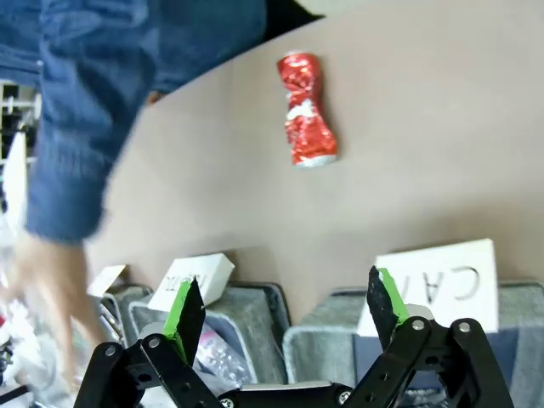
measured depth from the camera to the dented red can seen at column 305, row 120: 32.6 cm
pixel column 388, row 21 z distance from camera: 29.5 cm
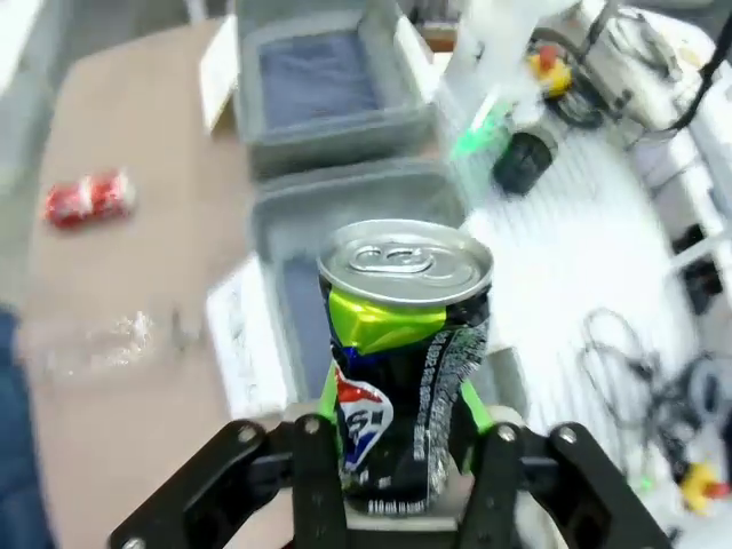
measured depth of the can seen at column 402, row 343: 10.4 cm
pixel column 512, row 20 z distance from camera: 49.2 cm
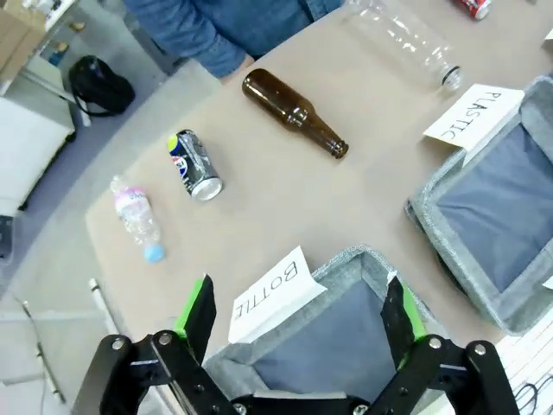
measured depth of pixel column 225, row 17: 49.4 cm
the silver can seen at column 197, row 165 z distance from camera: 45.9 cm
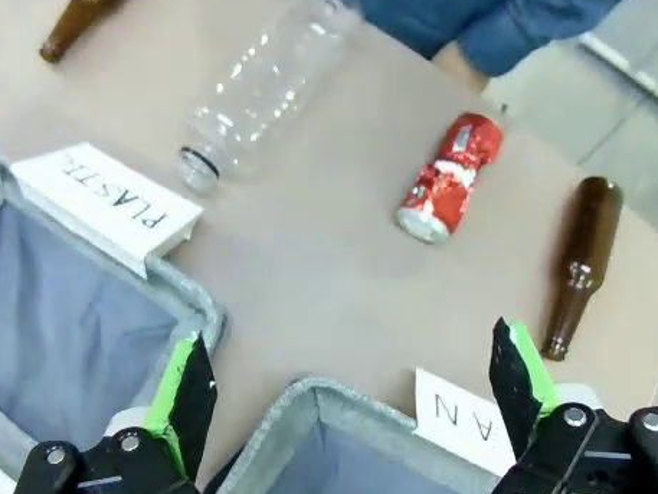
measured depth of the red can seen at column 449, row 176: 45.7 cm
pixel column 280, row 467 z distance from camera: 40.9 cm
